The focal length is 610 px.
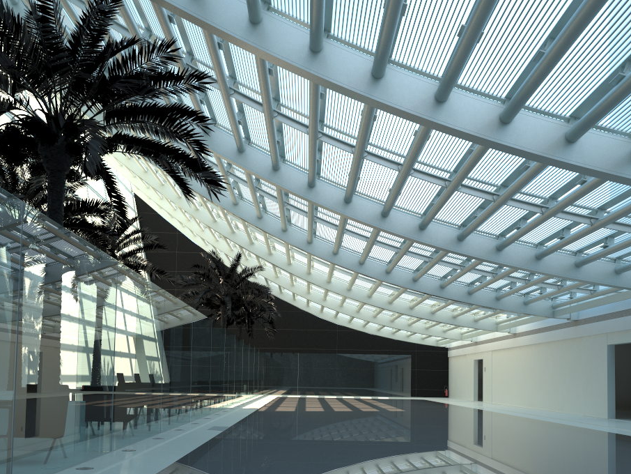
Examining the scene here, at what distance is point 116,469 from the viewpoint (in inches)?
257

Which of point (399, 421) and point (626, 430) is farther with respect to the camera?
point (399, 421)

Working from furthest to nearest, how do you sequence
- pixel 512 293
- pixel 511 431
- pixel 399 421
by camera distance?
pixel 512 293 → pixel 399 421 → pixel 511 431

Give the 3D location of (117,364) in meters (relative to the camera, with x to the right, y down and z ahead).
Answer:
(-2.79, 1.77, 8.31)

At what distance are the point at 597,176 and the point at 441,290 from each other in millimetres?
11986

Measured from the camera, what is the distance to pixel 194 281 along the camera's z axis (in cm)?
2698

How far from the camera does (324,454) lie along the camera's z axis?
8399 mm

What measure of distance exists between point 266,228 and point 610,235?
1115 centimetres

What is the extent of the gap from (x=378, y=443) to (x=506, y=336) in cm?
1927

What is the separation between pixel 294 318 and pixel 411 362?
803 centimetres

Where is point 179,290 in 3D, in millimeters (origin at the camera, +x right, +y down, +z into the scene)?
(-8874, 3445, 39429)

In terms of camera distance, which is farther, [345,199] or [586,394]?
[586,394]

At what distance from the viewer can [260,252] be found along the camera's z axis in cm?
2715

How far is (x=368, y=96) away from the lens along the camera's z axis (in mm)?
9078

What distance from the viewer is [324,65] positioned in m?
9.17

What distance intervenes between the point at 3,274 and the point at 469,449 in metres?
7.40

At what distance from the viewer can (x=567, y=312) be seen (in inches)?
770

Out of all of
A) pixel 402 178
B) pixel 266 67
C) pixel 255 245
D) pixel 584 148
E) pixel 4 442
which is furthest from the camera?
pixel 255 245

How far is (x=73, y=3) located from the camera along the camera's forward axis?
1284cm

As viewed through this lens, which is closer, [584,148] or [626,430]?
[584,148]

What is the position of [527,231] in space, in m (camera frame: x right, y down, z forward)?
(4.42, -0.10, 12.99)

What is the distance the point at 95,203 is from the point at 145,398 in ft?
24.0

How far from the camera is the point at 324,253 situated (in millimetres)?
20974
